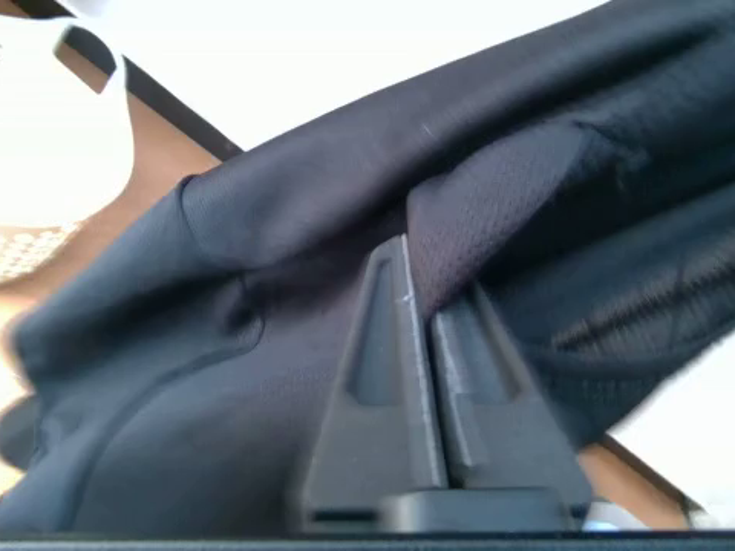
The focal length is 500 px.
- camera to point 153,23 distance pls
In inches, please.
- Depth: 51.6 in.
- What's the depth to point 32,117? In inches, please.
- 41.2 in from the camera.
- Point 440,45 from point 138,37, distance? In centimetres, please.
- They're about 81.8 cm apart.
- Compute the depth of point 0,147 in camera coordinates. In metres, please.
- Approximately 1.113 m.
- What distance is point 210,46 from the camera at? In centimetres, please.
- I'd say 131.6 cm.
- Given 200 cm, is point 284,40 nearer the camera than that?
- yes
